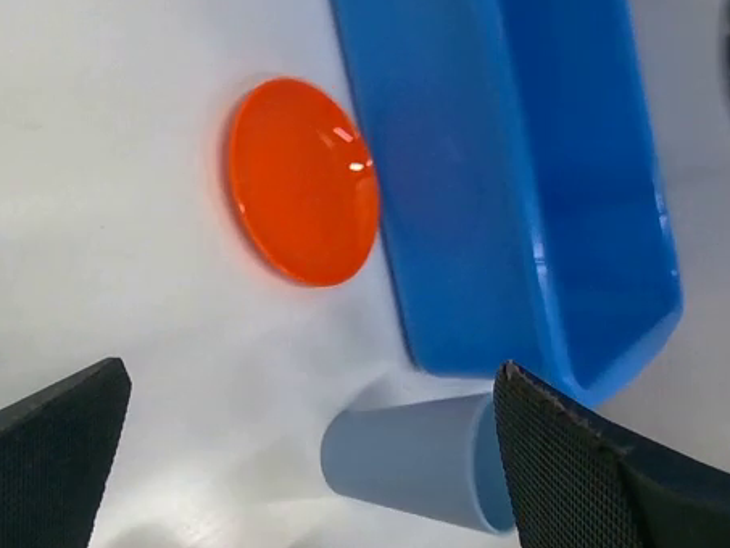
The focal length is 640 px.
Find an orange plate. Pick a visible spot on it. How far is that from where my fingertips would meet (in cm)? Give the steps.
Where the fingertips would meet: at (306, 371), depth ≈ 14.9 cm
Orange plate: at (302, 174), depth ≈ 46.4 cm
Ahead = object depth - fingertip depth = 46.4 - 14.9 = 31.5 cm
Right of the fingertips ≈ -1.6 cm
Down from the fingertips ≈ -10.9 cm
Total distance = √(ahead² + right² + down²) = √(31.5² + (-1.6)² + (-10.9)²) = 33.4 cm
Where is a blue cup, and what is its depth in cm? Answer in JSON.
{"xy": [423, 460], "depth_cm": 38.3}
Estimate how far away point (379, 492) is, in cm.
41.7
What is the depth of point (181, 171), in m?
0.389
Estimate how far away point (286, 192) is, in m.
0.451
